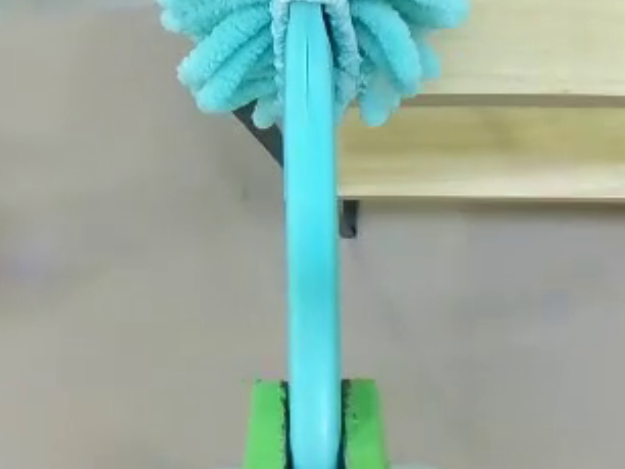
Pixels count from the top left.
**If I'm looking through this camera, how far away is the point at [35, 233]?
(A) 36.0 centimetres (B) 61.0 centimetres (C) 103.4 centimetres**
(B)

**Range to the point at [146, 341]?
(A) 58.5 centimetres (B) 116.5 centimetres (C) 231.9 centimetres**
(A)

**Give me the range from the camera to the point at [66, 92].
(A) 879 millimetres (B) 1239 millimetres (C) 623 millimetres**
(C)

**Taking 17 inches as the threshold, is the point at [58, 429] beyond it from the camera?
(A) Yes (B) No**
(A)

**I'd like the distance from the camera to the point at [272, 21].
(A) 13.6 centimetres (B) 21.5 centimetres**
(A)

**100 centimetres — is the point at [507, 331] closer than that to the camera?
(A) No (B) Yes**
(B)

